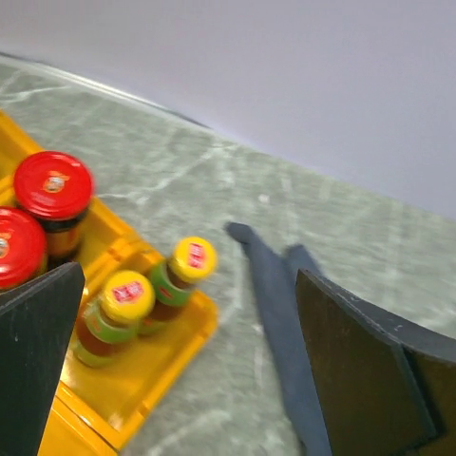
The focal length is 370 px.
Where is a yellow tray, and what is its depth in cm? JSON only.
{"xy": [113, 398], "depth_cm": 37.9}
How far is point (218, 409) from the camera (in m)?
0.41
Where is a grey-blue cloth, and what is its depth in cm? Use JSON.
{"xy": [274, 273], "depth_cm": 49.5}
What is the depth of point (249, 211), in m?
0.55
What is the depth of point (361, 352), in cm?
8.8
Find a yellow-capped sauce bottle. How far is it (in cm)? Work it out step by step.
Location: (174, 277)
Opposite edges: (152, 269), (189, 298)
Size in pixels = √((189 - 152)² + (298 - 269)²) = 47 px
Real size ≈ 3.8 cm
Depth = focal length · real size / size in pixels = 370 · 3.8 / 47 = 29.9 cm
